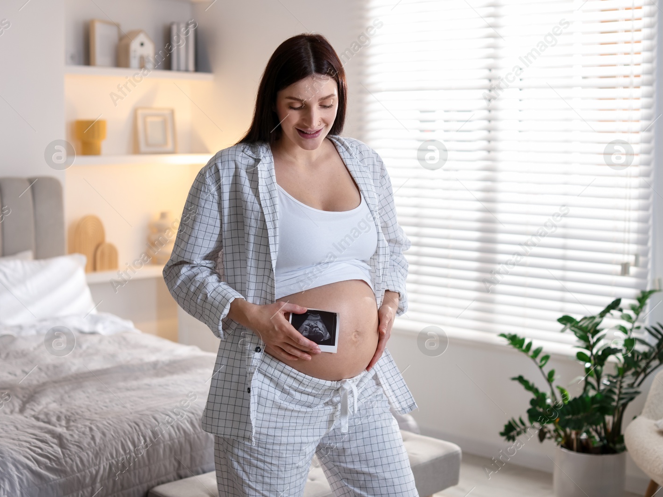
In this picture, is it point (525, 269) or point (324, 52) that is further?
point (525, 269)

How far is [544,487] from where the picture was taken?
2.96 m

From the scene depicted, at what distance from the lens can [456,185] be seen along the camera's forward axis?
3.38 m

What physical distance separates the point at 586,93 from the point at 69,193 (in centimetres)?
278

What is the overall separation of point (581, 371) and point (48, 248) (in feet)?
8.69

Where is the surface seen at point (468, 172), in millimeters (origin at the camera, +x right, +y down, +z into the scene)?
(649, -359, 3336)

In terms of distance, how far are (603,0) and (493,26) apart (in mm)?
496

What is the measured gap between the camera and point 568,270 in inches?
121

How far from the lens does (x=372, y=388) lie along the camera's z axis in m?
1.49

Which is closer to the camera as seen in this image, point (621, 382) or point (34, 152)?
point (621, 382)

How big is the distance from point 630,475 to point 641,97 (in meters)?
1.54

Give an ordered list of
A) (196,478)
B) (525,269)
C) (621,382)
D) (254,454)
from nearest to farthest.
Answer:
(254,454), (196,478), (621,382), (525,269)

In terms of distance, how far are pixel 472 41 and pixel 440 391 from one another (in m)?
1.68

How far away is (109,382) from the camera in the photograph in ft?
8.25

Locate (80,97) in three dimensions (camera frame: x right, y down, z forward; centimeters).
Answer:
(-142, -86, 404)

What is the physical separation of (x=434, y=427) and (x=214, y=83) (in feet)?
8.08

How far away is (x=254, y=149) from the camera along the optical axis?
1451mm

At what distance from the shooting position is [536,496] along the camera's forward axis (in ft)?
9.43

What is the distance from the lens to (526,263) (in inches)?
125

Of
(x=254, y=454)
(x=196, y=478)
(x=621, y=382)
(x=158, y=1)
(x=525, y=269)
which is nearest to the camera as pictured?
(x=254, y=454)

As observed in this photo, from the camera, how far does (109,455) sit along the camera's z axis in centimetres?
200

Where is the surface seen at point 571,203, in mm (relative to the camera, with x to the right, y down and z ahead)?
(1030, -192, 3023)

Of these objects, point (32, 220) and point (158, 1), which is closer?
point (32, 220)
